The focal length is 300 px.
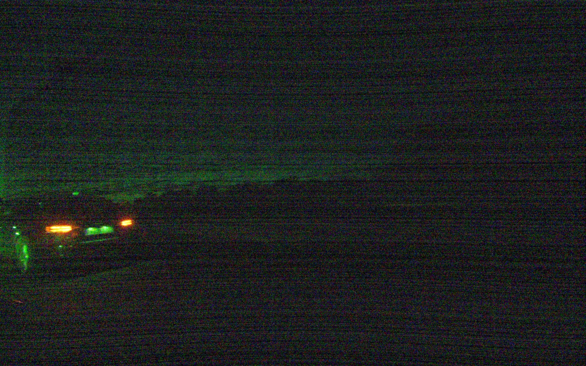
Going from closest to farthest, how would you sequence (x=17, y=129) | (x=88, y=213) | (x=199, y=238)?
(x=88, y=213), (x=199, y=238), (x=17, y=129)

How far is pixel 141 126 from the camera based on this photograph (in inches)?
1198

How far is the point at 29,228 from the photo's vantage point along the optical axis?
5479 millimetres

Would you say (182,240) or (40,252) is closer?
(40,252)

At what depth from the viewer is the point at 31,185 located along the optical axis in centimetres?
4686

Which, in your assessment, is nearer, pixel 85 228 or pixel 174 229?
pixel 85 228

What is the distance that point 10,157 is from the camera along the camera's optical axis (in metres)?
49.4

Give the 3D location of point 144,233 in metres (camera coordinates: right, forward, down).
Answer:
(-2.87, 5.78, 0.83)

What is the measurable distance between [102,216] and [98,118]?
32848 mm

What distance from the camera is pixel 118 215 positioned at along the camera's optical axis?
5.50m

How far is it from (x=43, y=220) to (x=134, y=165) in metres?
23.8

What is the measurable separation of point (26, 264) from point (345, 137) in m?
11.3

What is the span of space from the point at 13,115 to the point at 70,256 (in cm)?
6341

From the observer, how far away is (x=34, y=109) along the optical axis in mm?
42571

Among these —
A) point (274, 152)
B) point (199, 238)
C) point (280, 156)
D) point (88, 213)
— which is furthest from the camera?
point (274, 152)

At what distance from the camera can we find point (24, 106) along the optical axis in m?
47.1

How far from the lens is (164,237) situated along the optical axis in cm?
1006

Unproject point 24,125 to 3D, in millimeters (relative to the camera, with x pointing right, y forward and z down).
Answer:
(-40544, 45209, -9106)

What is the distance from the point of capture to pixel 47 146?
38599 millimetres

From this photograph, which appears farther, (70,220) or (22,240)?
(22,240)

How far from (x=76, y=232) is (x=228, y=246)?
174 inches

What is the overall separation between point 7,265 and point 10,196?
6121 cm

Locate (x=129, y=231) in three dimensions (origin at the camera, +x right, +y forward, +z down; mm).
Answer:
(-3022, 5533, 768)
